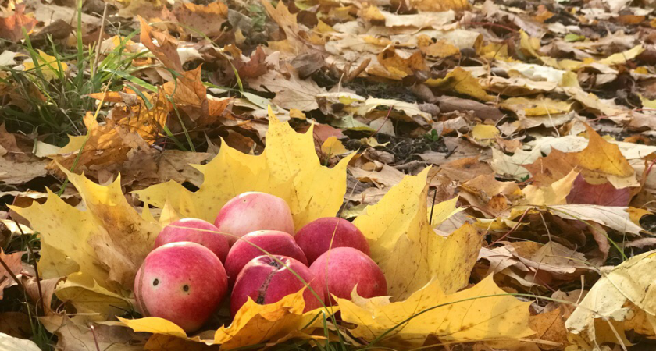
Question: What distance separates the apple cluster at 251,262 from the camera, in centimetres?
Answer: ~64.6 cm

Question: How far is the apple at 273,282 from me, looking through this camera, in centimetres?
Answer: ~62.8 cm

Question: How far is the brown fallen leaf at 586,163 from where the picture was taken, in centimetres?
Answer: ~100.5 cm

